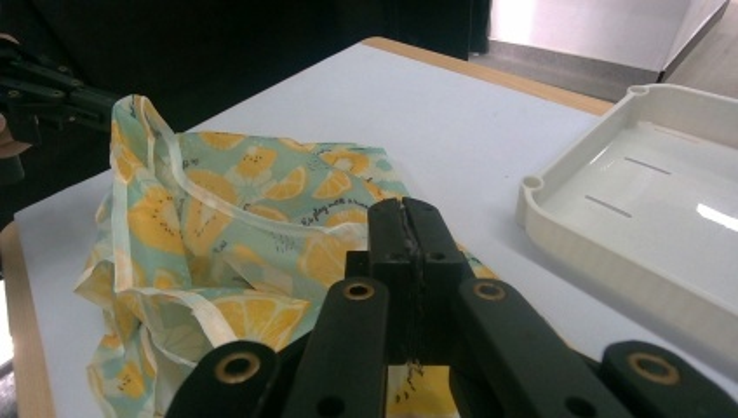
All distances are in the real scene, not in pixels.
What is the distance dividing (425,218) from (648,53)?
68.61 inches

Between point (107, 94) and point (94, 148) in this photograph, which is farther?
point (94, 148)

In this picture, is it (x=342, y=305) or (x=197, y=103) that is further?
(x=197, y=103)

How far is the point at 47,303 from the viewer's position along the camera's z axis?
0.32 m

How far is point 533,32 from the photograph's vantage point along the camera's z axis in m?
1.64

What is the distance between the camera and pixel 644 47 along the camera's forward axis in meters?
1.39

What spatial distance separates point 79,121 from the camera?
287 mm

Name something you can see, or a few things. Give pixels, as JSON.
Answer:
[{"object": "cloth", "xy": [216, 216]}]

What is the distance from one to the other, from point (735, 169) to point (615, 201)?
0.332 ft

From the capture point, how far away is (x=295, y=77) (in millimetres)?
544

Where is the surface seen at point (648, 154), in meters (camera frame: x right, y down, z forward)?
(0.244, -0.047, 0.327)

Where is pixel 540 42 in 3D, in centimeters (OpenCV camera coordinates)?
(75.3, -72.5, 164.5)

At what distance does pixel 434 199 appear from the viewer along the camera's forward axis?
0.33 meters

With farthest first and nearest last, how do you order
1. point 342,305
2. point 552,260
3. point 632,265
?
point 552,260 > point 632,265 > point 342,305

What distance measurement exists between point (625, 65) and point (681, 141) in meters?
1.43

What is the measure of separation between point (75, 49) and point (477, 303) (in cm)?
125.6

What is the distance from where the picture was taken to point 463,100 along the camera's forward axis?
434 millimetres

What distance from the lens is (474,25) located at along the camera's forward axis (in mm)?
1768
